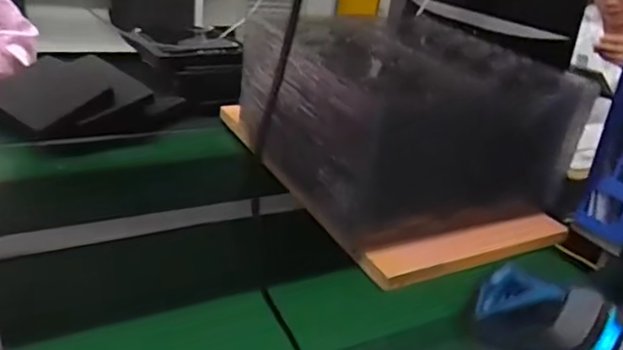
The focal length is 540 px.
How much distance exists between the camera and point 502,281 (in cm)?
33.3

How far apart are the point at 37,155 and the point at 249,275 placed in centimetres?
51.5

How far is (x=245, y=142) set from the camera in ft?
3.38

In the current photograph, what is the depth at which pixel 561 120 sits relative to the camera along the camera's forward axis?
84.3 centimetres

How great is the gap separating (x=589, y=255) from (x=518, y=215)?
0.20 meters

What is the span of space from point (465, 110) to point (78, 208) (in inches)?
29.77

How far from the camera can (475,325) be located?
0.34m

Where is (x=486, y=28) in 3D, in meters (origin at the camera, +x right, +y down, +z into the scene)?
(0.360, -0.302, 1.122)

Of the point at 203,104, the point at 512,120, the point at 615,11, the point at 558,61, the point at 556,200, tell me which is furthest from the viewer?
the point at 615,11

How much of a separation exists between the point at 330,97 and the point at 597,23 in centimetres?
121.7

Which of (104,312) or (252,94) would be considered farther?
(252,94)

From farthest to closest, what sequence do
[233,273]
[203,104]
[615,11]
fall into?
[615,11] > [203,104] > [233,273]

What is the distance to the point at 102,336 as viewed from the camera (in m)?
0.52

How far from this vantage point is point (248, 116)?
1006mm

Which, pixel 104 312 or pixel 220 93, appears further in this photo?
pixel 220 93

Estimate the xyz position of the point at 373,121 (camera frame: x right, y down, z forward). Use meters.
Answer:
(0.074, -0.064, 0.660)

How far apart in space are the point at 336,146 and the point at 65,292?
1.288 ft

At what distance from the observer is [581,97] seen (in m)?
0.82

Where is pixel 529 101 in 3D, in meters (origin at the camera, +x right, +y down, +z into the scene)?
(0.336, -0.113, 0.842)

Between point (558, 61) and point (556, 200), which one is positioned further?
point (558, 61)

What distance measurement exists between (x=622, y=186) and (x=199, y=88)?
0.80 meters

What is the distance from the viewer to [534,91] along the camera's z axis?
2.742ft

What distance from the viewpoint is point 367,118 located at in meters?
0.66
